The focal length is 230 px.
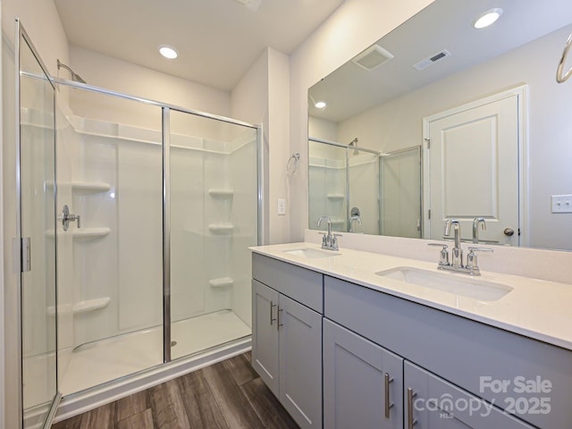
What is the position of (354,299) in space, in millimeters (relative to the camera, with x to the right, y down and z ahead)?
(254, 317, 870)

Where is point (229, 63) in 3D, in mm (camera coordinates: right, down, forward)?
(-543, -1450, 2244)

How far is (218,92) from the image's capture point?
275 cm

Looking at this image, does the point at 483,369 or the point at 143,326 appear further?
the point at 143,326

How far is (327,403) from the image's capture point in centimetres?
96

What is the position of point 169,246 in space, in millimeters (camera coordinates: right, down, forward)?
(-894, 243, 1797)

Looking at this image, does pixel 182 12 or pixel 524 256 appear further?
pixel 182 12

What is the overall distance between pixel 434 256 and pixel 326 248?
2.14ft

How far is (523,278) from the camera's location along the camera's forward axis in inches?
34.3

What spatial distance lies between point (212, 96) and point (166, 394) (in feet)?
9.14

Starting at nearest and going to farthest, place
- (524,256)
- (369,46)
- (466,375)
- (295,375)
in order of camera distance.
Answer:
(466,375) < (524,256) < (295,375) < (369,46)

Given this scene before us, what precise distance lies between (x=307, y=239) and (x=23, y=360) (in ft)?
5.37

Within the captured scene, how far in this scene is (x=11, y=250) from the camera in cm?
87

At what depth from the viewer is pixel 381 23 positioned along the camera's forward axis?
1.38 m

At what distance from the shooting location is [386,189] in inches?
55.8

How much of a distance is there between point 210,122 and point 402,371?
258 centimetres

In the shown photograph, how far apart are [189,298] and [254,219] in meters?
1.05

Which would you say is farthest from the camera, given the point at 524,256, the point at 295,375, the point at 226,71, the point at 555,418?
the point at 226,71

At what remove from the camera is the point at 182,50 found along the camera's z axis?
2.07m

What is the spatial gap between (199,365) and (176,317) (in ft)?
2.30

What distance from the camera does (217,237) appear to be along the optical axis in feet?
8.22

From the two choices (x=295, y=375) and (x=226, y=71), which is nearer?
(x=295, y=375)

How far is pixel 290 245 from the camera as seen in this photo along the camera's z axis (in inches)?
71.1
